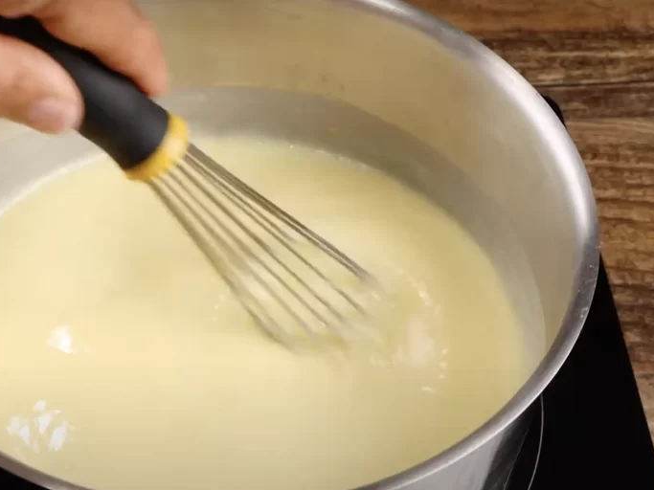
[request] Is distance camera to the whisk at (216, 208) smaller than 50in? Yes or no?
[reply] Yes
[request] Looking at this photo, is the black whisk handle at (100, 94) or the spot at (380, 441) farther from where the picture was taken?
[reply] The spot at (380, 441)
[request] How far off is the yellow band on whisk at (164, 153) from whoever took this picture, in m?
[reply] 0.446m
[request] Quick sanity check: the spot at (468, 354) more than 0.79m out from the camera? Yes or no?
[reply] No
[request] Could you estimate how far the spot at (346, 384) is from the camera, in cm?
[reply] 51.3cm
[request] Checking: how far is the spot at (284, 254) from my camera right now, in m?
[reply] 0.571m
